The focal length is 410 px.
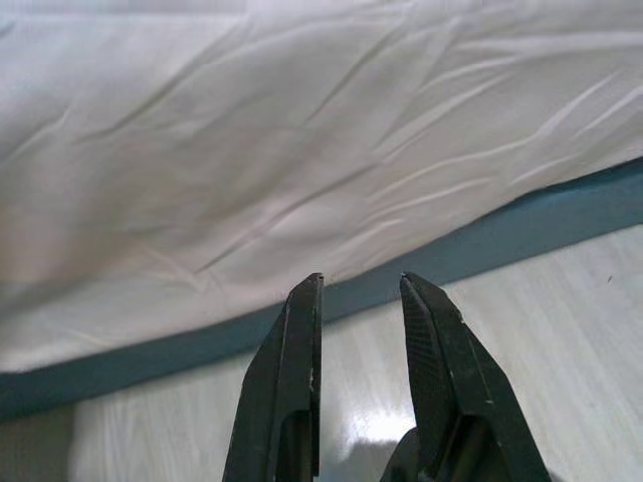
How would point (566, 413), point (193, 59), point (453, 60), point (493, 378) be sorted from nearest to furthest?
point (493, 378), point (193, 59), point (453, 60), point (566, 413)

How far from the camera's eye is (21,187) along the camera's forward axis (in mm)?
168

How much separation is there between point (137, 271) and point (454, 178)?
0.198 meters

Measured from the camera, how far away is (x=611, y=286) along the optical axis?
0.530 m

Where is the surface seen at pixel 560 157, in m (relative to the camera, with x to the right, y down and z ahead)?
(0.158, -0.053, 0.272)

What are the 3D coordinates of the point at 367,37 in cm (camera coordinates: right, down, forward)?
(1.8, -8.1, 16.6)

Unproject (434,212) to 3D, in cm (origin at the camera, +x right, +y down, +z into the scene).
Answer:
(7.6, -1.7, 27.9)

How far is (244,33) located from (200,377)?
0.450 metres

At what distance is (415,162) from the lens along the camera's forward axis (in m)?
0.232

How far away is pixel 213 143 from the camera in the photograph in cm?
18.1

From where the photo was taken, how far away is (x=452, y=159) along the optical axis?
23.9 centimetres

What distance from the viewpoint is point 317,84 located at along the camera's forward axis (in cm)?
17.5

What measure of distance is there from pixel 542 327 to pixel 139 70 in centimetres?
52.6

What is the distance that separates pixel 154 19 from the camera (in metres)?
0.139

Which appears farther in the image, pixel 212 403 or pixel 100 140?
pixel 212 403

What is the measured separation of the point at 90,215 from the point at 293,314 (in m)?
0.149

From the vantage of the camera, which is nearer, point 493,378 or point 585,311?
point 493,378

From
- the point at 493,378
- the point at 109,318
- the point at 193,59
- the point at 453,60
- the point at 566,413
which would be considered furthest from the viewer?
the point at 566,413

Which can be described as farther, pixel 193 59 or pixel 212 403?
pixel 212 403

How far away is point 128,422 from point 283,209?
1.320ft

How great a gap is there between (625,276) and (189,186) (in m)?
0.577

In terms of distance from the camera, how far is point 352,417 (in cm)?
47.9

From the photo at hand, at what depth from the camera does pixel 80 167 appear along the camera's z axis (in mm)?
169
